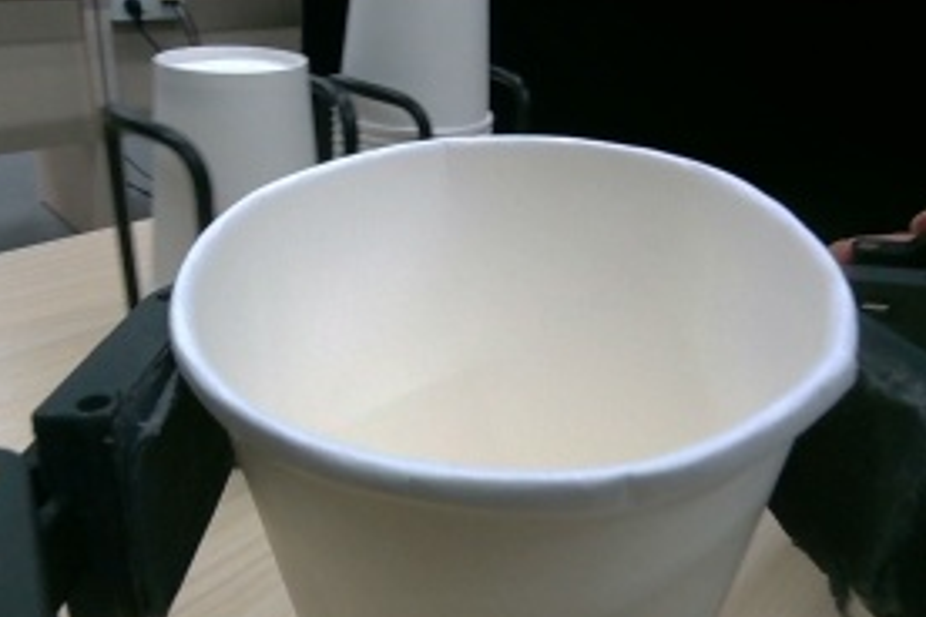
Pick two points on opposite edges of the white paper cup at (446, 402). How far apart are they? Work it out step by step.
True size ≈ 5.4 cm
Edges: (202, 402), (837, 402)
Size in pixels = 837 − 202 = 635 px
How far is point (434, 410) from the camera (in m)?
0.128
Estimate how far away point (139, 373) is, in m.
0.072
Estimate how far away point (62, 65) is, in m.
1.427
